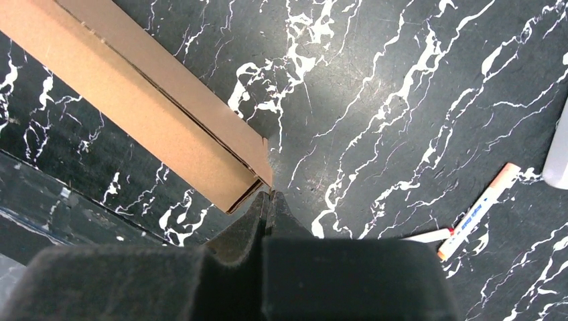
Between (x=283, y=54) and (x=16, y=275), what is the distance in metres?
0.402

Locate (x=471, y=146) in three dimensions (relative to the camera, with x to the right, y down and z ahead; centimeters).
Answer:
(18.9, -1.7, 29.2)

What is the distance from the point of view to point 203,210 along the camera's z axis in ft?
1.036

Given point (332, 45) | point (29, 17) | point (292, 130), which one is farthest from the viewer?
point (292, 130)

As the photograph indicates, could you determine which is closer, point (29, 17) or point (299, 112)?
point (29, 17)

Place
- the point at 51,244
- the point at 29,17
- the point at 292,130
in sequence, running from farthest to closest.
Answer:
the point at 51,244 → the point at 292,130 → the point at 29,17

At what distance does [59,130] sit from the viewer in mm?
292

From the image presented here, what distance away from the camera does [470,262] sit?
330 millimetres

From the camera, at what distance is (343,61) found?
0.270 meters

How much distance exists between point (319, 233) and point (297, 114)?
13.3cm

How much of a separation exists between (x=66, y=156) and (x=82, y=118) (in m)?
0.047

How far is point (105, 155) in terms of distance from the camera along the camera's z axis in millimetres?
299

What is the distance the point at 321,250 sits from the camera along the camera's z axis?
34 mm

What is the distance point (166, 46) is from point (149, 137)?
0.486 ft

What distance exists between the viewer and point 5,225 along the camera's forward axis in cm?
32.1

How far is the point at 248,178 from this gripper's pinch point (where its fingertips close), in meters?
0.019

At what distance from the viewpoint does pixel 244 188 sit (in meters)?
0.162

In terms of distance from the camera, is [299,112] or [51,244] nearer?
[299,112]

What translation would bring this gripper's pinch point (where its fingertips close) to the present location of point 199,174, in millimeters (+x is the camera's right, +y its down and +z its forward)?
(-39, -11, 12)

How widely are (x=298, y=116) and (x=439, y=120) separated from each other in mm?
139

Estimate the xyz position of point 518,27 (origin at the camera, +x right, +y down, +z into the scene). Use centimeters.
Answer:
(21.1, -12.3, 26.0)

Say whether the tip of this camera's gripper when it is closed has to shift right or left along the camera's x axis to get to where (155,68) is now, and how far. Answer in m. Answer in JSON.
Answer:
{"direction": "left", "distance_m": 0.073}

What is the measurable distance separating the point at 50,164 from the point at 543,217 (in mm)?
531

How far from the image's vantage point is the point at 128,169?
303 mm

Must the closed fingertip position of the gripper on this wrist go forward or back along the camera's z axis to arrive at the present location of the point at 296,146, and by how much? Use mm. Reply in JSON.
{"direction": "forward", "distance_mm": 145}

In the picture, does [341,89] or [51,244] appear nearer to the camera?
[341,89]

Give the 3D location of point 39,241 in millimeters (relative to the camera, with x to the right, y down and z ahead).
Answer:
(-278, 89, 326)
